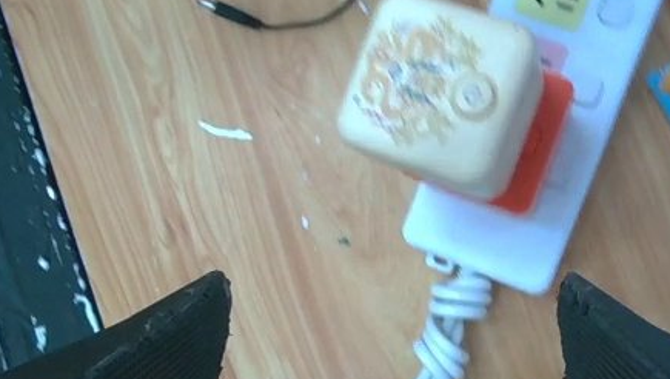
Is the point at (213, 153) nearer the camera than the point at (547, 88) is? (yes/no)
No
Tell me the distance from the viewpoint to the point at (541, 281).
31.3 cm
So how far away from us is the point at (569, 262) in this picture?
33.8 cm
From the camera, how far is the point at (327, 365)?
37.1 cm
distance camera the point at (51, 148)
42.6 cm
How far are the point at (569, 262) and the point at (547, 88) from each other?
12.1 cm
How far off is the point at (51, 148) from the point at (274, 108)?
14.3 cm
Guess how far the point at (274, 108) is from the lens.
38.9 cm
